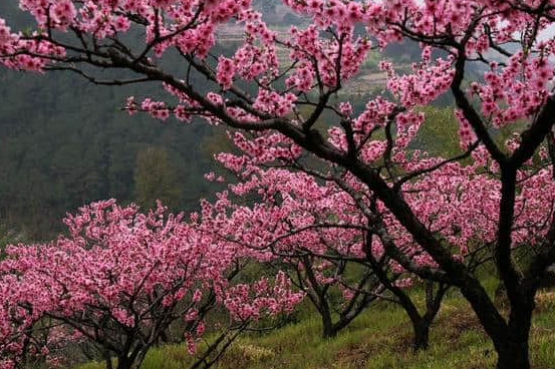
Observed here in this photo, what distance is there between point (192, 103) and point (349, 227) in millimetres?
2404

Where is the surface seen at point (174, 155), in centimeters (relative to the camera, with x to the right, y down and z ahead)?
(-1499, -414, 6914)

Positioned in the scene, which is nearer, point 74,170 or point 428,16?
point 428,16

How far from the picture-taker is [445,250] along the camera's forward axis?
4.81 m

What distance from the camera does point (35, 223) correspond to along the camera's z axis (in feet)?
205

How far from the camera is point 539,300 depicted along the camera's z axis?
1134 cm

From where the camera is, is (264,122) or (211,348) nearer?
(264,122)

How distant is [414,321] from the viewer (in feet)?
30.2

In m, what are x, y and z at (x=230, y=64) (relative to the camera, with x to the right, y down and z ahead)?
(-0.45, -1.14, 4.53)

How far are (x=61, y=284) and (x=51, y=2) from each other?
231 inches

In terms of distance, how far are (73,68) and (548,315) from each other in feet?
33.4

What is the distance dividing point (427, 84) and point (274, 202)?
26.9 feet

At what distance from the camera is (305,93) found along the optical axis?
17.8 feet

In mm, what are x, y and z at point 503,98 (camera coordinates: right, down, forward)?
(2086, -793, 4426)

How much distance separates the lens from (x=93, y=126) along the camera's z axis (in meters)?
74.9

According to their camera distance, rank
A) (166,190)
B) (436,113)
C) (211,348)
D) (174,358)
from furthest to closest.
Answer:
(166,190) → (436,113) → (174,358) → (211,348)

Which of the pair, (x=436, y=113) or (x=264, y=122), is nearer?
(x=264, y=122)

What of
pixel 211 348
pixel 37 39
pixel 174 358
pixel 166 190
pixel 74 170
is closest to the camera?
pixel 37 39

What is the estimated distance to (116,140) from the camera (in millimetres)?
72103

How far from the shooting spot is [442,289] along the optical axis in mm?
8910

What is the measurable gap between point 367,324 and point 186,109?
10.9 metres

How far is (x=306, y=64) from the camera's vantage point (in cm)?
604

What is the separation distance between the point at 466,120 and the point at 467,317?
306 inches
